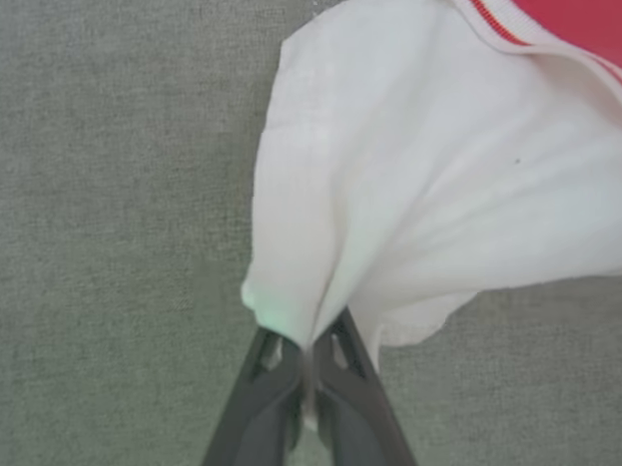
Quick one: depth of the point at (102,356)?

From where the picture was taken, the point at (102,356) is about 17.7 cm away.

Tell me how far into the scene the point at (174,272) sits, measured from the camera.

By my estimate, the point at (174,272) is 17.9 cm from the camera.

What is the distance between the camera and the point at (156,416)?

The camera is separated from the point at (156,416) by 17.7 cm.

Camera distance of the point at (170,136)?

The distance from the camera to the point at (170,136) is 18.0 cm.

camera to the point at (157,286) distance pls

From the viewpoint of this photo, the point at (157,286) is 17.8 cm away.

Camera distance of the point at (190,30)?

Looking through the camera, the point at (190,30) is about 17.9 cm away.

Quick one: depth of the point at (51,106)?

The camera sees the point at (51,106) at a depth of 17.7 cm.

